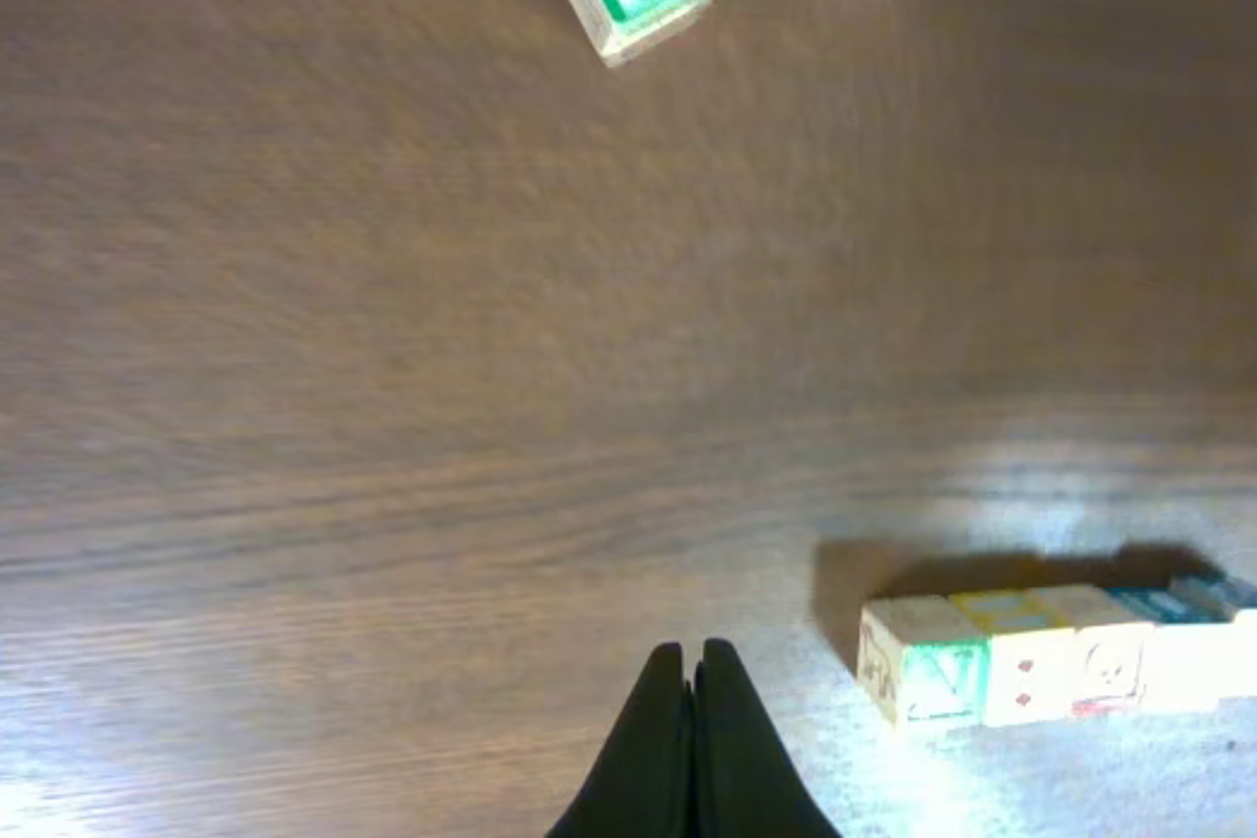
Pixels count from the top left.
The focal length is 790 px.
the pale block at (x=921, y=673), width
Report lengths in centimeters. Format: JSON
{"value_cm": 4}
